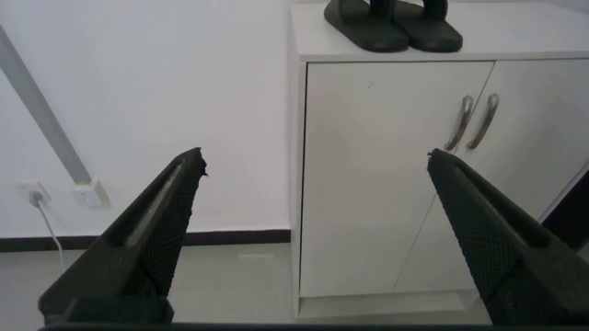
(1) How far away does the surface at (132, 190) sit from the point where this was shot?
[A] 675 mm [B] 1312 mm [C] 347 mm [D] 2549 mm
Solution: [A]
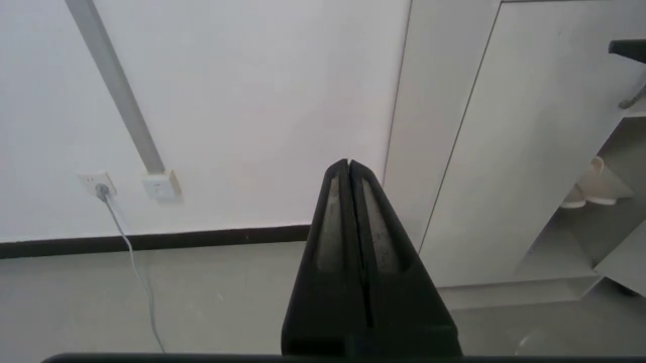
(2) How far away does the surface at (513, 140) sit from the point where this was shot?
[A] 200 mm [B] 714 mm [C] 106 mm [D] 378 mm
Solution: [D]
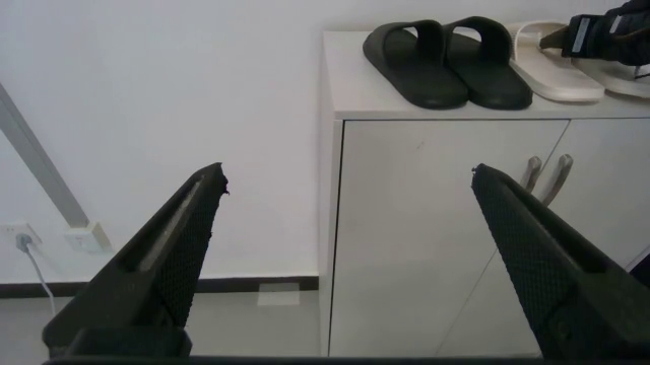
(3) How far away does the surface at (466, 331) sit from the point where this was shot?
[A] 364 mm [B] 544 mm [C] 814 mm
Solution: [B]
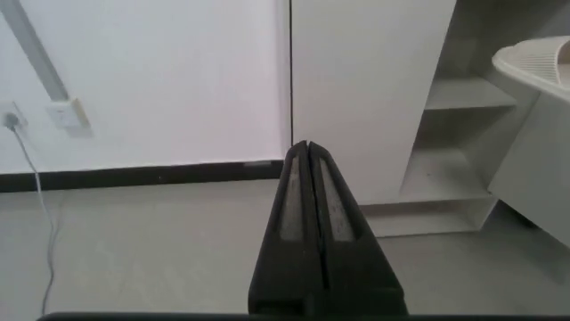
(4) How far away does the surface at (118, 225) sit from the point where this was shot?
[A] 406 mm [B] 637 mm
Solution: [B]
